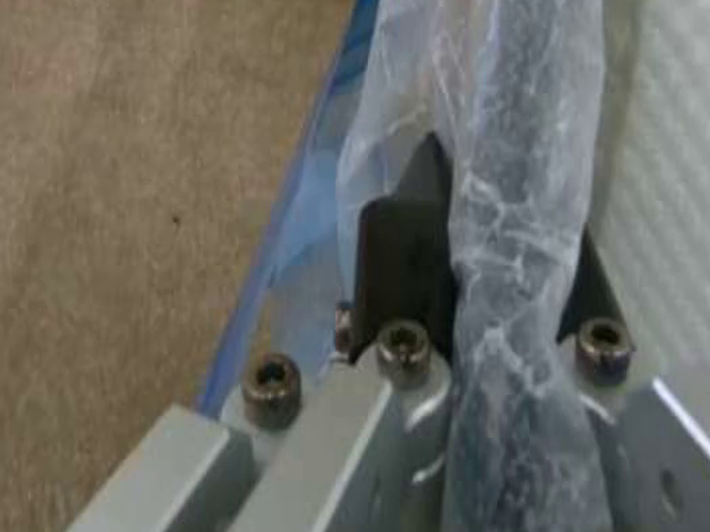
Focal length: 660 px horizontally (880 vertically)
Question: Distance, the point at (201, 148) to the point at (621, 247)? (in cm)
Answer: 36.2 centimeters

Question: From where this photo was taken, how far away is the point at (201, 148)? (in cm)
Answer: Maybe 47.4 centimeters.

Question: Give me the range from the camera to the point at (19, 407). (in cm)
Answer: That's 38.2 centimeters.

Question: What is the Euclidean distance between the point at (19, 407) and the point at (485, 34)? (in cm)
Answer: The distance is about 35.6 centimeters.

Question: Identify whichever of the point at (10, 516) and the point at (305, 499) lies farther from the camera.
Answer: That's the point at (10, 516).

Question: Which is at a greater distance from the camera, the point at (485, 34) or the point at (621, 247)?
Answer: I'd go with the point at (621, 247).

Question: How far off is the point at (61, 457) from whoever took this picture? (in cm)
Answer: That's 37.2 centimeters.

